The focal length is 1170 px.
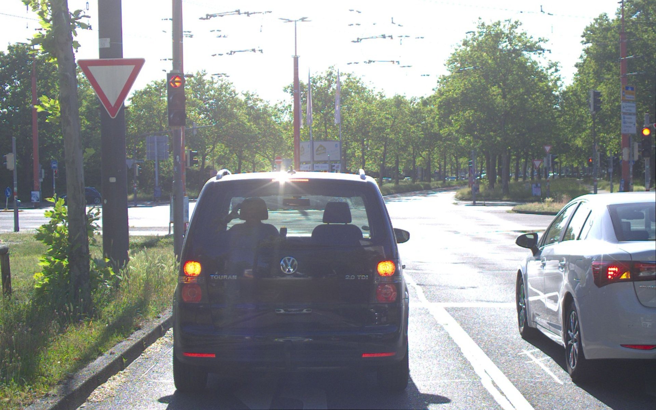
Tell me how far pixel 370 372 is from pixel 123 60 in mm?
7292

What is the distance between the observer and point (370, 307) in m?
7.87

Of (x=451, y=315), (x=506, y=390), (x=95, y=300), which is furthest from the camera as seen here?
(x=451, y=315)

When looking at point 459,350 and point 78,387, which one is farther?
point 459,350

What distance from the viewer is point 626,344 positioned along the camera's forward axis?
8.27 metres

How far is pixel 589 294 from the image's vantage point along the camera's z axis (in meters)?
8.78

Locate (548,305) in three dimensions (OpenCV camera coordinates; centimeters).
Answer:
(200, 93, 1054)

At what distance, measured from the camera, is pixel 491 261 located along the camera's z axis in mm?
24367

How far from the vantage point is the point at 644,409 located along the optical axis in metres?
8.10

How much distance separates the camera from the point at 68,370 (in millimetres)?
8780

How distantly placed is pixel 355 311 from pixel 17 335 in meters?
3.19

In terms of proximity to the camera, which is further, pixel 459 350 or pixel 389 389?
pixel 459 350

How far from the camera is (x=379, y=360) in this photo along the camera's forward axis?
26.2 ft

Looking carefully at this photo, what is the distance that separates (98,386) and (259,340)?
1333mm

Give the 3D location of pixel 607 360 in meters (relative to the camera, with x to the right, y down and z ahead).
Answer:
(2.04, 1.15, 8.48)

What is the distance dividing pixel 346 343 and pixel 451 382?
1.64 metres

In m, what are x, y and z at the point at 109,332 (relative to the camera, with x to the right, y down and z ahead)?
(-1.96, 1.18, 10.56)

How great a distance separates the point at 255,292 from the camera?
7.74m

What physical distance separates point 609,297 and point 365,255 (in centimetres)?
180

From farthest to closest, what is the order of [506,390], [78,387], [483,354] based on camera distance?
[483,354] > [506,390] > [78,387]

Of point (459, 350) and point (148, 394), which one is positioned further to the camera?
point (459, 350)

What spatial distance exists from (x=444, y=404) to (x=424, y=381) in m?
1.01

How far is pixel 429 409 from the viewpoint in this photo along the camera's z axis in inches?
318
